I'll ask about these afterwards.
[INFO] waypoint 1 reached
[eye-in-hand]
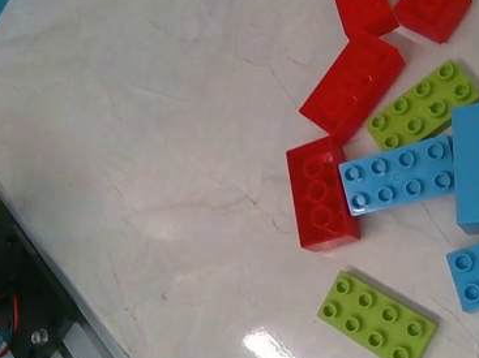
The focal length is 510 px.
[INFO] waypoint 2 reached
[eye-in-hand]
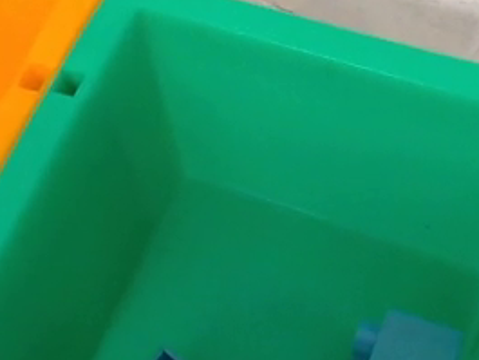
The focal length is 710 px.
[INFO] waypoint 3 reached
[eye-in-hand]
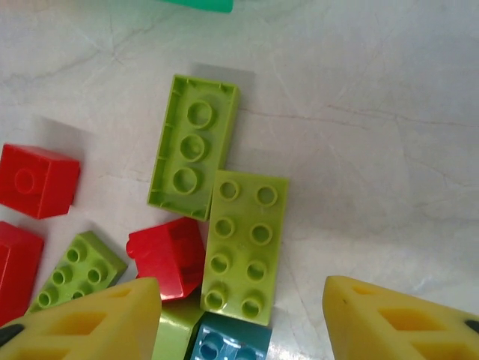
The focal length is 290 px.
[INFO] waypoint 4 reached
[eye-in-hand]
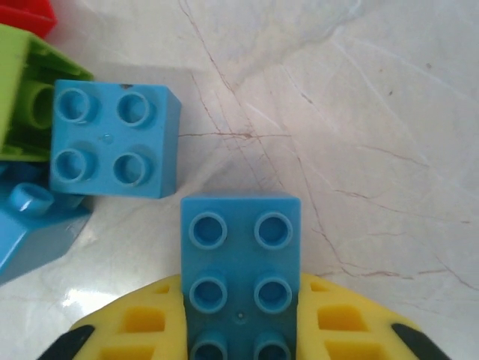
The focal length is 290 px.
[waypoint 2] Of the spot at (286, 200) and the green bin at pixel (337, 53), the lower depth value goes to the green bin at pixel (337, 53).
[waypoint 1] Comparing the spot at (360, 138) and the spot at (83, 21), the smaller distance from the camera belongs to the spot at (360, 138).
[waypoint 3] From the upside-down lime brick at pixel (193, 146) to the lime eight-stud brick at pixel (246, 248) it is 53 mm.
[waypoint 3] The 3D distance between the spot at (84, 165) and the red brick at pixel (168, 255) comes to 84 mm.
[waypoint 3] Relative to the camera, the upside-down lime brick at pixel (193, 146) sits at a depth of 141 mm.
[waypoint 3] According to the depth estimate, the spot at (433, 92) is 125 mm from the camera.
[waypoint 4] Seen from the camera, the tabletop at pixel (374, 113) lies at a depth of 99 mm.
